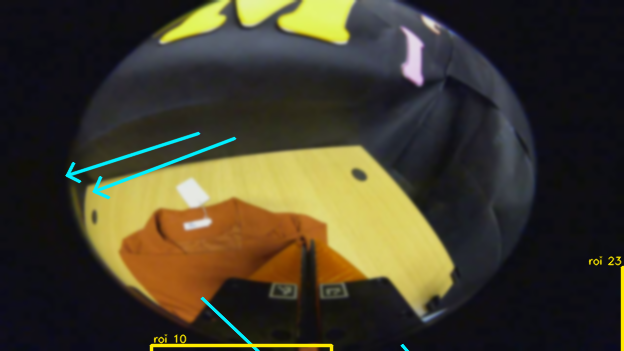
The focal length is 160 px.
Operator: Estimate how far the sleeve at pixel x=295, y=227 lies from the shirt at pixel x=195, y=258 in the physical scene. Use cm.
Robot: 19.1 centimetres.
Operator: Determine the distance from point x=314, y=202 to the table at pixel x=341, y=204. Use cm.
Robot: 6.5 centimetres.
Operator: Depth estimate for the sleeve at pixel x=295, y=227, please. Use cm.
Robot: 27.0 centimetres.
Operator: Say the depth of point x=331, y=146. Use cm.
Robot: 49.4 centimetres.
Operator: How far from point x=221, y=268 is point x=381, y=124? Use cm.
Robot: 63.4 centimetres.
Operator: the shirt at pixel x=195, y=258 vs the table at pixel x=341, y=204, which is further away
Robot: The table.
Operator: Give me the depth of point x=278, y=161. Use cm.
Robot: 40.2 centimetres.
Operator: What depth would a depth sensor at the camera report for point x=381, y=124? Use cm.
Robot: 49.6 centimetres.
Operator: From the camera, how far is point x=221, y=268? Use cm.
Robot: 16.6 centimetres.
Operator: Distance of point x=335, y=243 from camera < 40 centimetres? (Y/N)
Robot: Y.
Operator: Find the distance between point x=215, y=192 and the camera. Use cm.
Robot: 27.5 centimetres.
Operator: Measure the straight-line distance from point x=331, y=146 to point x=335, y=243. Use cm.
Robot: 33.9 centimetres.
